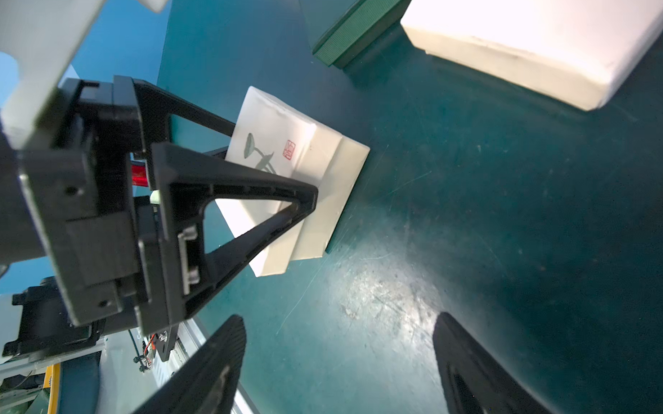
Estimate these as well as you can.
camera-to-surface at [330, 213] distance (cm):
16.9
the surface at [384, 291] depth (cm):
15.3
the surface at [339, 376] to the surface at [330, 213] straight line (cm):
10.4
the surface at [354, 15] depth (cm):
14.6
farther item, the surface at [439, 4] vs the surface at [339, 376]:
surface at [339, 376]
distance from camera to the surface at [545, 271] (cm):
10.6
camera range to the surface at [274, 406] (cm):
20.8
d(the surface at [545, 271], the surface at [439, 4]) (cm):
12.2
